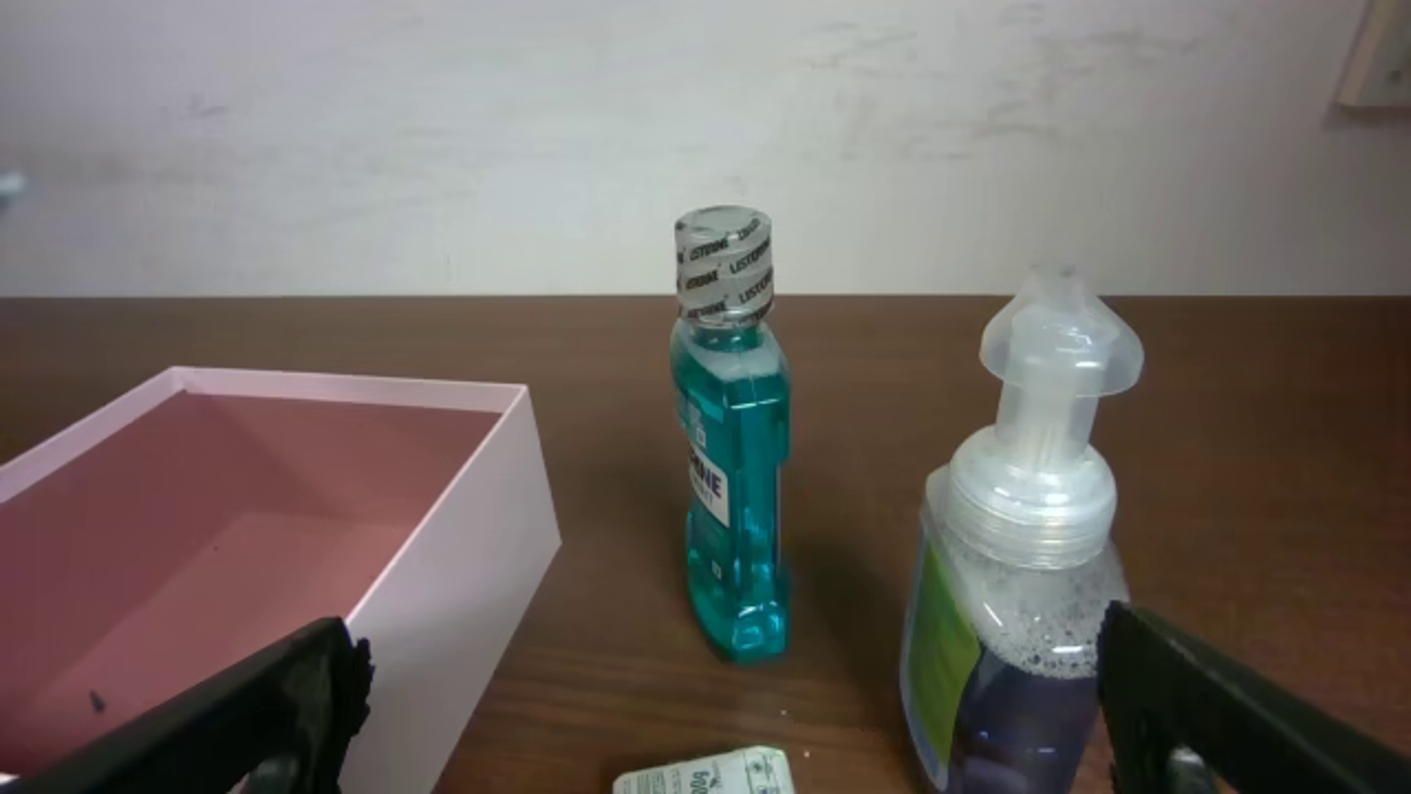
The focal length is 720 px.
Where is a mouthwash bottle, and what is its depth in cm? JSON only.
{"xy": [728, 356], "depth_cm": 23.1}
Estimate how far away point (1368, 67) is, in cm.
47.0
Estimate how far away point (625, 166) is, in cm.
58.7
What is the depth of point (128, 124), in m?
0.630
